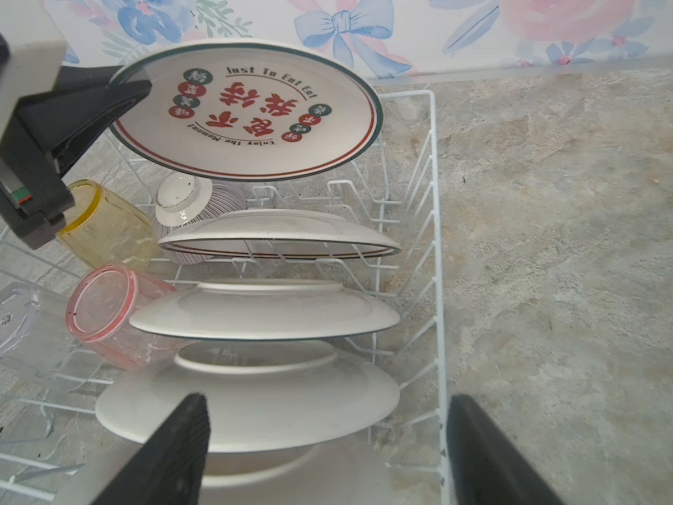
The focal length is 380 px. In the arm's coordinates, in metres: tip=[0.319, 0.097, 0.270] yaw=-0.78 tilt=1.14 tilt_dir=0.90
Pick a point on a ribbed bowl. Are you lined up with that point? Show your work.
Ribbed bowl: pixel (225, 195)
Where the gripper would land if lowered vertically: (405, 480)
Offset right in the image ~ -0.159 m
Offset up in the image ~ 0.243 m
Image right, in the arm's axes = (cos(yaw), sin(yaw)) = (cos(-0.78), sin(-0.78)) = (0.711, -0.703)
Image up, in the arm's axes = (-sin(yaw), cos(yaw)) = (0.703, 0.711)
Move = offset right * image right + offset up * image up = -0.159 * (0.711, -0.703) + 0.243 * (0.703, 0.711) = (0.058, 0.285) m
New position = tip + move = (0.319, 0.097) + (0.058, 0.285) = (0.377, 0.382) m
Length of the move = sqrt(0.058**2 + 0.285**2) = 0.291 m
Lined up (within 0.02 m)? 0.291 >= 0.02, so no
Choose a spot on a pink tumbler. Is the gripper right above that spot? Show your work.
Pink tumbler: pixel (110, 312)
Where the gripper would land if lowered vertically: (405, 480)
Offset right in the image ~ -0.218 m
Offset up in the image ~ 0.107 m
Image right, in the arm's axes = (cos(yaw), sin(yaw)) = (cos(-0.78), sin(-0.78)) = (0.711, -0.703)
Image up, in the arm's axes = (-sin(yaw), cos(yaw)) = (0.703, 0.711)
Move = offset right * image right + offset up * image up = -0.218 * (0.711, -0.703) + 0.107 * (0.703, 0.711) = (-0.080, 0.229) m
New position = tip + move = (0.319, 0.097) + (-0.080, 0.229) = (0.239, 0.326) m
Length of the move = sqrt((-0.080)**2 + 0.229**2) = 0.243 m
Lined up (within 0.02 m)? 0.243 >= 0.02, so no
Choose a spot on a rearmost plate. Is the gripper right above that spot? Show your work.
Rearmost plate: pixel (248, 120)
Where the gripper would land if lowered vertically: (405, 480)
Offset right in the image ~ -0.079 m
Offset up in the image ~ 0.209 m
Image right, in the arm's axes = (cos(yaw), sin(yaw)) = (cos(-0.78), sin(-0.78)) = (0.711, -0.703)
Image up, in the arm's axes = (-sin(yaw), cos(yaw)) = (0.703, 0.711)
Move = offset right * image right + offset up * image up = -0.079 * (0.711, -0.703) + 0.209 * (0.703, 0.711) = (0.091, 0.204) m
New position = tip + move = (0.319, 0.097) + (0.091, 0.204) = (0.410, 0.301) m
Length of the move = sqrt(0.091**2 + 0.204**2) = 0.223 m
Lined up (within 0.02 m)? 0.223 >= 0.02, so no
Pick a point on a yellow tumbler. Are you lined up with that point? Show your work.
Yellow tumbler: pixel (110, 223)
Where the gripper would land if lowered vertically: (405, 480)
Offset right in the image ~ -0.270 m
Offset up in the image ~ 0.209 m
Image right, in the arm's axes = (cos(yaw), sin(yaw)) = (cos(-0.78), sin(-0.78)) = (0.711, -0.703)
Image up, in the arm's axes = (-sin(yaw), cos(yaw)) = (0.703, 0.711)
Move = offset right * image right + offset up * image up = -0.270 * (0.711, -0.703) + 0.209 * (0.703, 0.711) = (-0.045, 0.338) m
New position = tip + move = (0.319, 0.097) + (-0.045, 0.338) = (0.274, 0.435) m
Length of the move = sqrt((-0.045)**2 + 0.338**2) = 0.341 m
Lined up (within 0.02 m)? 0.341 >= 0.02, so no
